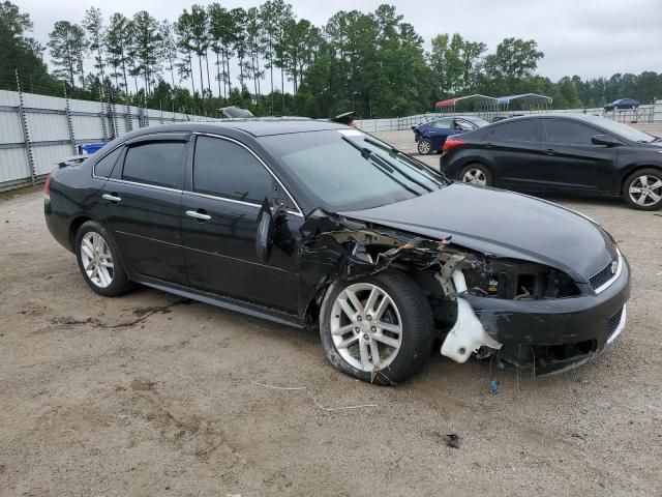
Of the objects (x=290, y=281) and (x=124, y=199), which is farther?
(x=124, y=199)

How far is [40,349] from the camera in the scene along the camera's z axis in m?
4.18

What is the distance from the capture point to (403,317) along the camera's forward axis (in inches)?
126

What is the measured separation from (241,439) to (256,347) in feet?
3.78

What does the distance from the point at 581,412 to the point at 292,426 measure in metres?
1.62

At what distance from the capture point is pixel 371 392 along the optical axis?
3352 mm

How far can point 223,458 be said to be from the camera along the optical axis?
110 inches

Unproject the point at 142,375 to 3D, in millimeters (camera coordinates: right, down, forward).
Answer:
(-1267, 850, 3705)

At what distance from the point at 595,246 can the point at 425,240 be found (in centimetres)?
118

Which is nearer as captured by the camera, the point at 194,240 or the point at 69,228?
the point at 194,240

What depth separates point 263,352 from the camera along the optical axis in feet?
13.0

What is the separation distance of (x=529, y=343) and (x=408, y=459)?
91 cm

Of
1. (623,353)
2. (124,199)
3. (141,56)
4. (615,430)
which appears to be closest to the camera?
(615,430)

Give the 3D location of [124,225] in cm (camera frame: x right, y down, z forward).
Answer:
(-179, -20, 479)

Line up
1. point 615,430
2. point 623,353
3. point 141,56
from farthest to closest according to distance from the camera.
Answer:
point 141,56, point 623,353, point 615,430

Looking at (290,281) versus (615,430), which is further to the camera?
(290,281)

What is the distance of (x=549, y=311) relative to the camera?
9.77ft

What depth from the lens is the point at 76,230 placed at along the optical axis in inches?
213

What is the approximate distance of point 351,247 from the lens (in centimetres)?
345

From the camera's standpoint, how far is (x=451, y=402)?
10.6ft

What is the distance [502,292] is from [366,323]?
32.7 inches

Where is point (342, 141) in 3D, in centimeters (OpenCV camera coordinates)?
(10, -87, 448)

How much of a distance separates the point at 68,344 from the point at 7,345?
480mm
